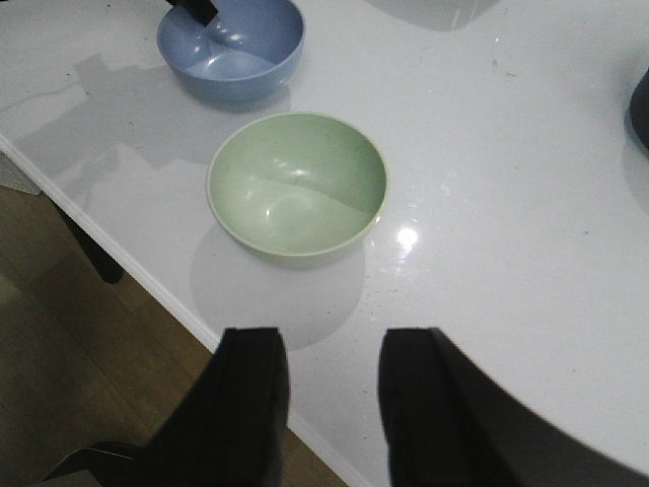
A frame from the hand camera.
Ranking the surface at <57, 410> and the surface at <88, 151> by depth, the farther comes out as the surface at <57, 410>.
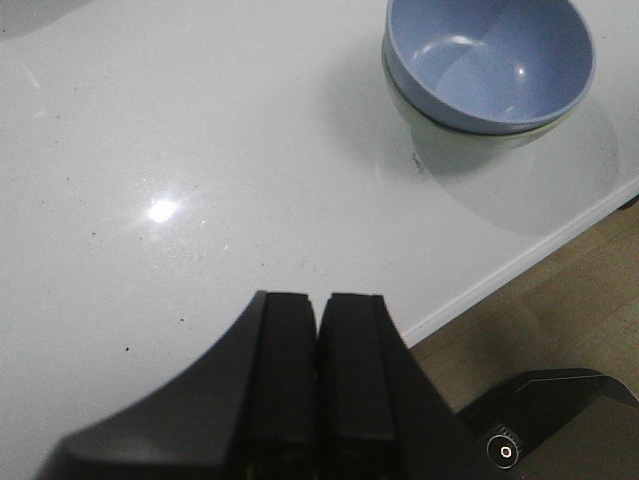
Ranking the surface at <210, 417> and the surface at <256, 48> by depth, the farther comes out as the surface at <256, 48>.
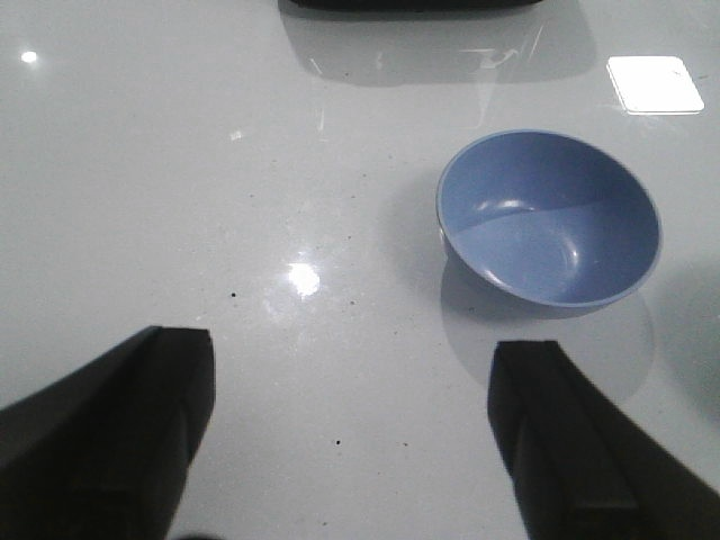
Ranking the surface at <536, 430> and the surface at <45, 29> by depth, the farther comes out as the surface at <45, 29>.
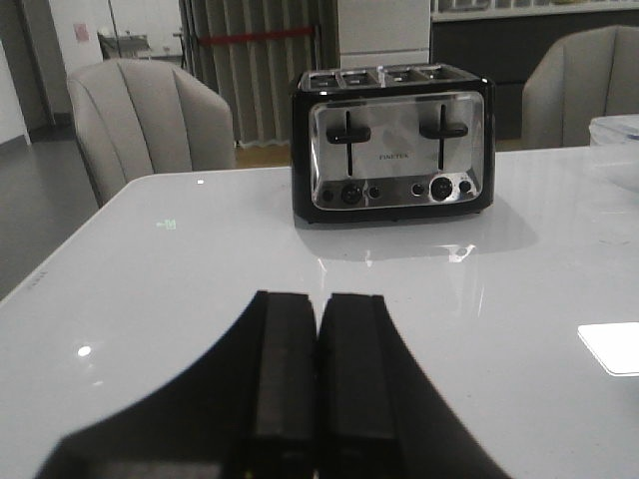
Ranking the surface at <292, 233> and the surface at <48, 443> by depth, the farther comes out as the surface at <292, 233>.
